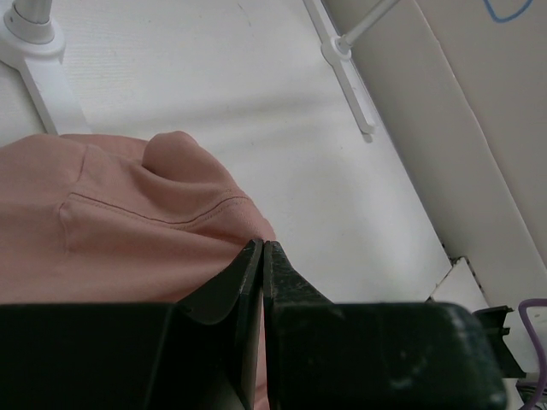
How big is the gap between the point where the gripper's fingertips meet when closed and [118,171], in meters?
0.185

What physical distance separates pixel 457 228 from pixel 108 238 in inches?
27.86

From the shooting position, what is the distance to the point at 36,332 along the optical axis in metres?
0.033

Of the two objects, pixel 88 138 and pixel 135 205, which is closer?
pixel 135 205

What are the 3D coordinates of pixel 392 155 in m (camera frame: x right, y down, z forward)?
(0.243, -0.114, 0.694)

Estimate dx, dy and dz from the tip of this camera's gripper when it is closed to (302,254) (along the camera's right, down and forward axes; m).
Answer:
(0.041, 0.044, 0.295)

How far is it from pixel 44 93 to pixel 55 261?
0.154 m

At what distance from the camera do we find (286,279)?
0.096m

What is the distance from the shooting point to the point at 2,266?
0.740 ft

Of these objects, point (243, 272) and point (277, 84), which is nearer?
point (243, 272)

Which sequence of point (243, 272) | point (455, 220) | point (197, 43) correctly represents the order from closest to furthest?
point (243, 272) → point (197, 43) → point (455, 220)

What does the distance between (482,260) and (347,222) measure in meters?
0.388

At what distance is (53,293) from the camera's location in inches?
9.08

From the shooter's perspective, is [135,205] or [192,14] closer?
[135,205]

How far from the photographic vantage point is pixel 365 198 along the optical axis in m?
0.580

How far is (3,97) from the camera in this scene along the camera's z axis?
0.287 metres

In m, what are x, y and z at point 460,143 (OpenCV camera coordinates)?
(0.374, -0.134, 0.674)

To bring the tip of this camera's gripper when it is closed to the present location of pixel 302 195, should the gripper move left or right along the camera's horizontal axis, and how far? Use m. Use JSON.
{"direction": "right", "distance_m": 0.045}

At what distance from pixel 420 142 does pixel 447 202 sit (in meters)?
0.144

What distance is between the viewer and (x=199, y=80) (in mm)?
433

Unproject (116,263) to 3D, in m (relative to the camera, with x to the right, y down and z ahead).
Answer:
(-0.119, 0.040, 0.248)

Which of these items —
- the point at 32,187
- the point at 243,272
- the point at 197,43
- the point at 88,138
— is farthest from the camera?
the point at 197,43

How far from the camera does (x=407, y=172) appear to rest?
764 mm

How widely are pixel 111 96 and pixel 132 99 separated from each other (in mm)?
21

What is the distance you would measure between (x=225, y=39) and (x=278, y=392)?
0.537 m

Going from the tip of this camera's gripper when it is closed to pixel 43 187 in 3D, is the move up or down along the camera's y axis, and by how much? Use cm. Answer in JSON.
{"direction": "up", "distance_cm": 3.3}

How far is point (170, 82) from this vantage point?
0.403 m
